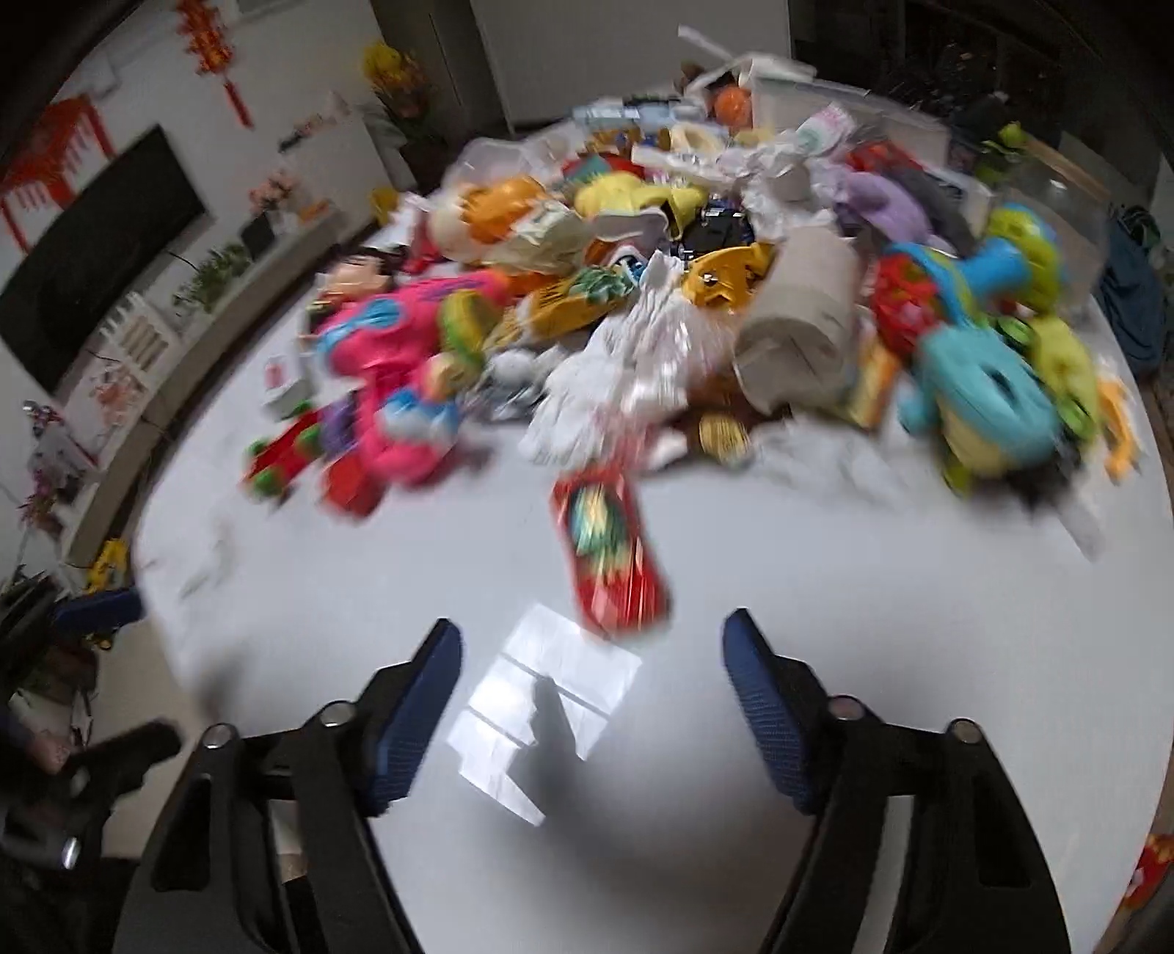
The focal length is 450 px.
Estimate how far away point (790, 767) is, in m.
0.068
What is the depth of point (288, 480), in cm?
23.0
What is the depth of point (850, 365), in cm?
16.3
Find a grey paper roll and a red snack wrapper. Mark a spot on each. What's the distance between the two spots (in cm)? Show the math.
Grey paper roll: at (800, 331), depth ≈ 15.0 cm
Red snack wrapper: at (610, 558), depth ≈ 16.0 cm
Offset across the image ≈ 11.3 cm
Depth offset = 16.0 − 15.0 = 1.0 cm
Straight-line distance = √(offset across the image² + depth offset²) = √(11.3² + 1.0²) = 11.3 cm
